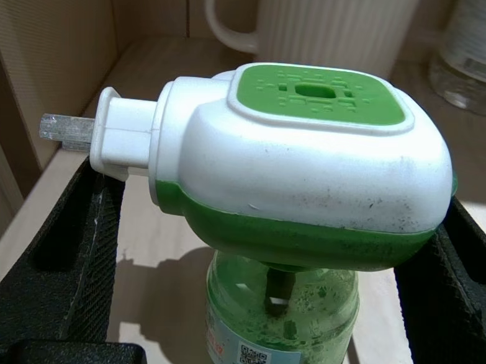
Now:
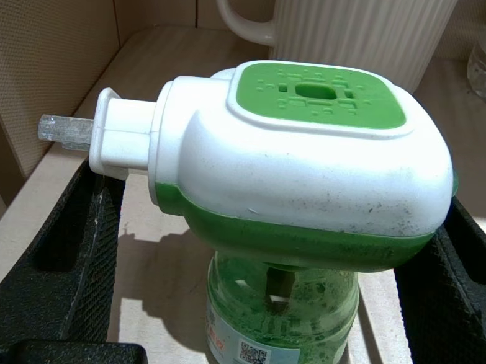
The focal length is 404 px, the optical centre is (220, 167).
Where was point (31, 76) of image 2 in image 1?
[46, 81]
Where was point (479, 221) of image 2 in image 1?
hidden
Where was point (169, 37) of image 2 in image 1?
[163, 46]
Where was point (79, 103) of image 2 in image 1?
[82, 109]
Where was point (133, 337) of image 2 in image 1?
hidden
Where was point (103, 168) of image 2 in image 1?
on the gripper
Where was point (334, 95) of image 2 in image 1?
on the gripper
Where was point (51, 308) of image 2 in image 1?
on the gripper
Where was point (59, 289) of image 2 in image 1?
on the gripper
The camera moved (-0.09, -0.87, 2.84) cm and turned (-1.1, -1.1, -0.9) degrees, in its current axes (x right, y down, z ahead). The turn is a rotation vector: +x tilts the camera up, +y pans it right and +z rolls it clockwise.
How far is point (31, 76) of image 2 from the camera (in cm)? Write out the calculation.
In image 1: (46, 81)
Lens distortion: small
Without the rotation = (46, 81) rotated by (1.1, 1.1, 0.9) degrees = (56, 71)
Shift in x = 56 − 31 = 25 px
Pixels from centre = 56 − 220 = -164 px
Depth = (focal length × move right − pixels from centre × move ahead) / shift = (404 × (-0.09) − (-164) × 2.84) / 25 = (-36.36 − (-465.76)) / 25 = 429.4 / 25 = 17.2 cm
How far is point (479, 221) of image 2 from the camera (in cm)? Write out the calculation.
In image 1: hidden, so can't triangulate
Depth ≈ 18.0 cm
